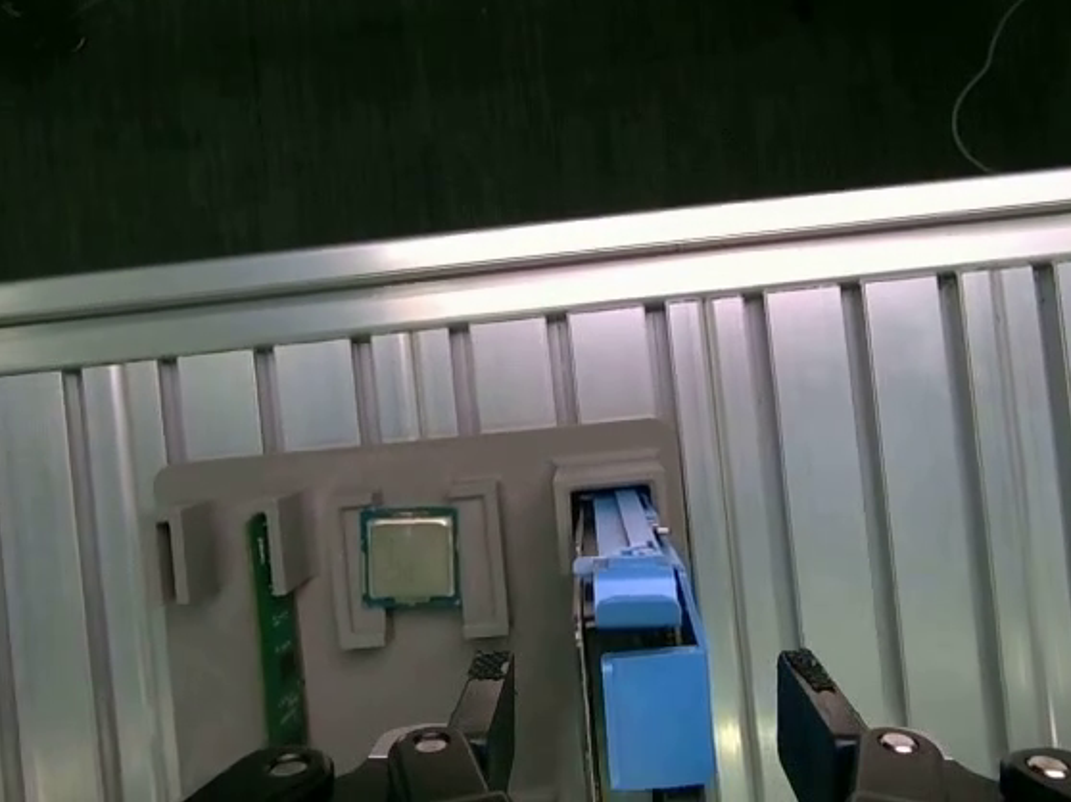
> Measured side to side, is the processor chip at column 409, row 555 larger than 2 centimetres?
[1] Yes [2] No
[1] Yes
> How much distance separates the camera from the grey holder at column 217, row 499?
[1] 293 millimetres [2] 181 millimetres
[1] 293 millimetres
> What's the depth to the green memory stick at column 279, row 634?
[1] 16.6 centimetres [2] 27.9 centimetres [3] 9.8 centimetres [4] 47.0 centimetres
[2] 27.9 centimetres
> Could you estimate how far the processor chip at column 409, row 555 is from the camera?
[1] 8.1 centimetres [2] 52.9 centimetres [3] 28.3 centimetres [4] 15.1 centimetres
[3] 28.3 centimetres
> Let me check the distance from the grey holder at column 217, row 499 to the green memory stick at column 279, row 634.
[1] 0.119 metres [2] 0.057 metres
[2] 0.057 metres
